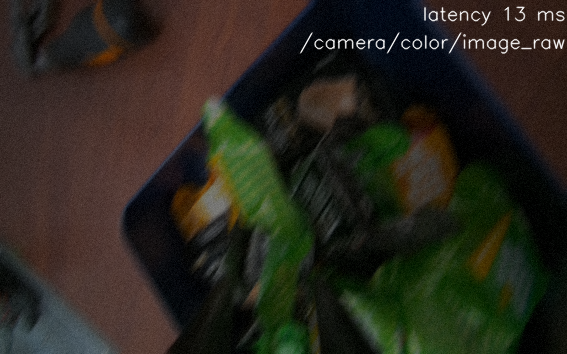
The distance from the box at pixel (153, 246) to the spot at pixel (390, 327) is 14.6 cm.
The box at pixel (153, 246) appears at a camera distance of 13.8 cm.
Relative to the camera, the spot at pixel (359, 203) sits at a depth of 8.9 cm.
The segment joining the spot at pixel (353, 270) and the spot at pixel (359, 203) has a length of 4.1 cm.
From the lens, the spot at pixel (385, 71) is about 11.4 cm away.
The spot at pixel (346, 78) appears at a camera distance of 10.5 cm.
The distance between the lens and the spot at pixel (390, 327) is 9.0 cm.
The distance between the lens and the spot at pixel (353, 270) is 10.7 cm.
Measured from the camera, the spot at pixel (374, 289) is 9.8 cm away.
